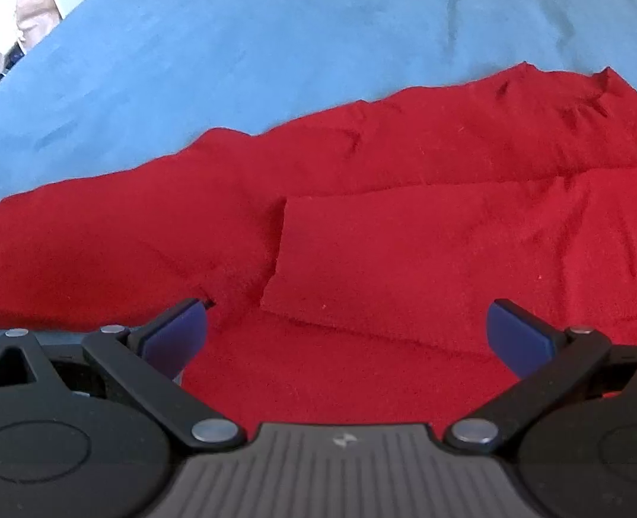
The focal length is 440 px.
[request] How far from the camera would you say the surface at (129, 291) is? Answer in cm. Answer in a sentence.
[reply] The depth of the surface at (129, 291) is 25.1 cm.
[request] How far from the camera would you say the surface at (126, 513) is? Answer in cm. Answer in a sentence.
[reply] The depth of the surface at (126, 513) is 4.5 cm.
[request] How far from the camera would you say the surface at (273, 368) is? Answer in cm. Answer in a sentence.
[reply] The depth of the surface at (273, 368) is 21.1 cm.
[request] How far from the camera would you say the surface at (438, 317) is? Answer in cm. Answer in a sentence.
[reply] The depth of the surface at (438, 317) is 21.1 cm.
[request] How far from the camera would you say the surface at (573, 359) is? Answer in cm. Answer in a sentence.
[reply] The depth of the surface at (573, 359) is 7.6 cm.
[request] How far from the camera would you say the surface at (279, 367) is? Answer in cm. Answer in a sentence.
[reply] The depth of the surface at (279, 367) is 21.1 cm.
